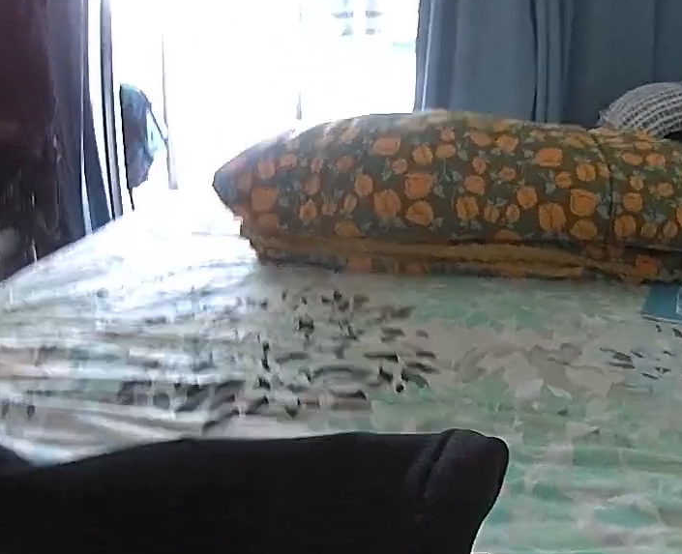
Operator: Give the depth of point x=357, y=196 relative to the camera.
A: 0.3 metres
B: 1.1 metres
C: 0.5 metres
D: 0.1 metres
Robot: B
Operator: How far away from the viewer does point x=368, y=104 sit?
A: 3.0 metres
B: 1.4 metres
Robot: A
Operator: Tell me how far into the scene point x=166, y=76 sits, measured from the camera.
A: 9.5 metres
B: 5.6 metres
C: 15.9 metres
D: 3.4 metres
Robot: D
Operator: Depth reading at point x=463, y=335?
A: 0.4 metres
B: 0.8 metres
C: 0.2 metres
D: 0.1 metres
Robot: B
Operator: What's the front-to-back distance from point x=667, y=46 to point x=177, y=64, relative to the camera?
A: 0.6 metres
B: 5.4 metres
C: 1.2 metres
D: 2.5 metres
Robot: C
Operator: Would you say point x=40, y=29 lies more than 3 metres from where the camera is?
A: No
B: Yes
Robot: A
